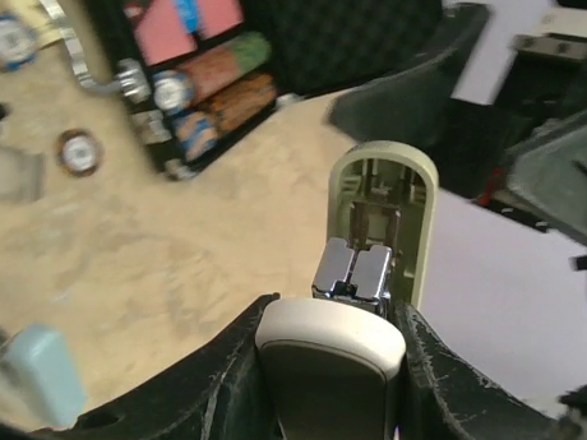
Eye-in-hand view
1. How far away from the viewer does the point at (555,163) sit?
approximately 0.193 metres
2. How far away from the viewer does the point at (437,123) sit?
approximately 0.234 metres
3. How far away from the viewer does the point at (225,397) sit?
approximately 0.087 metres
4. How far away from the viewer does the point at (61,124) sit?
approximately 0.453 metres
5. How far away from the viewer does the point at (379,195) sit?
approximately 0.183 metres
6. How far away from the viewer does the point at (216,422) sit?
approximately 0.071 metres
